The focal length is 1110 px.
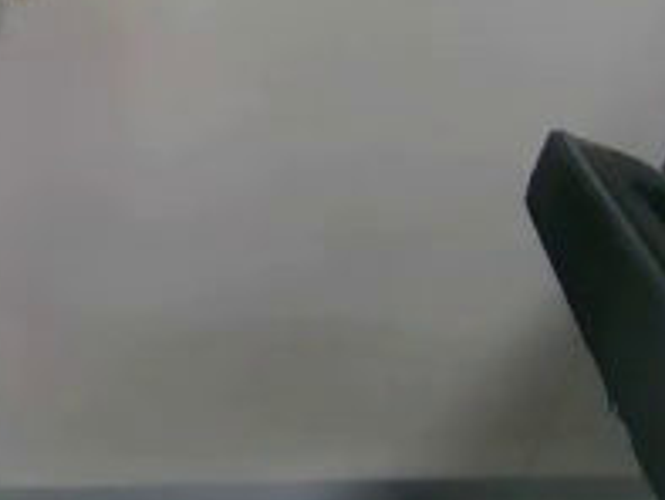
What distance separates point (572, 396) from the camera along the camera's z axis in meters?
0.81

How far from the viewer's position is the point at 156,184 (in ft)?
1.97

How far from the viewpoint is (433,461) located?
0.84 m

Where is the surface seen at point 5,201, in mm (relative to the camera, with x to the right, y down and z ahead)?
(-179, -27, 587)

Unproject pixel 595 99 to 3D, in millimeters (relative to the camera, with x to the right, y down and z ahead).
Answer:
(130, -79, 622)

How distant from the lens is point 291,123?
23.28 inches

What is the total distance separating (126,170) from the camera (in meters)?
0.59

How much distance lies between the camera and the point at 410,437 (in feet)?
2.67

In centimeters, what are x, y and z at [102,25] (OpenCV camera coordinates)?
(-11.1, -10.9, 52.3)

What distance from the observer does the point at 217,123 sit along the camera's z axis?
0.58 meters

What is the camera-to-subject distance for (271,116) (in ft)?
1.92

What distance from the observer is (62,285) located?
64.3 cm

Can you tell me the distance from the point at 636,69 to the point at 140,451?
0.40 metres

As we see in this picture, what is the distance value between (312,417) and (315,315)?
106mm

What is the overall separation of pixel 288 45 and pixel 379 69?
51 millimetres

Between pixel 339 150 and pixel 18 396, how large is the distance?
27.7cm

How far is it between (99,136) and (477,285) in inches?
10.25

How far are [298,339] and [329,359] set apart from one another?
30mm
